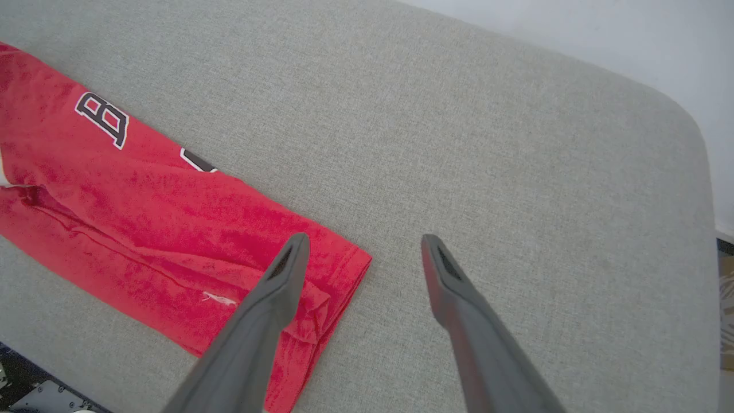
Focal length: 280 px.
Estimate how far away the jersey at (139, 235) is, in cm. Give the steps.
Physical size ≈ 12.4 cm
Edges: (102, 300), (186, 157)
Apparent size = √((186 - 102)² + (300 - 157)²) = 166 px
Distance = focal length · physical size / apparent size = 280 · 12.4 / 166 = 20.9 cm
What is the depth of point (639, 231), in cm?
23.8
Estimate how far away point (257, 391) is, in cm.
6.5
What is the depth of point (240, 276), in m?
0.204
